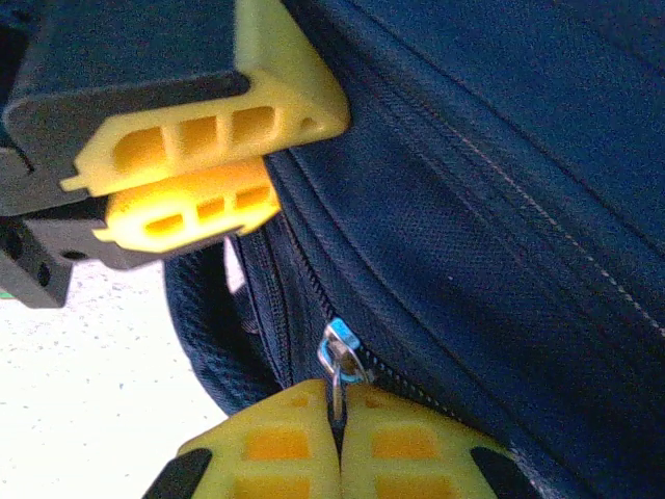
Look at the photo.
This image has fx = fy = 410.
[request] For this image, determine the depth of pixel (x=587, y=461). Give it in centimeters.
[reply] 6.7 cm
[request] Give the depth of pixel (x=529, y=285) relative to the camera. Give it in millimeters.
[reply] 67 mm
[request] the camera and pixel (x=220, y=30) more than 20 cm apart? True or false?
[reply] false
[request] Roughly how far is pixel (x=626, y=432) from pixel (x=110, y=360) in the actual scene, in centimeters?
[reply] 26.0 cm
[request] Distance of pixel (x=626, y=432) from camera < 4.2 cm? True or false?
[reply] false
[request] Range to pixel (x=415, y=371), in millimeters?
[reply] 79 mm
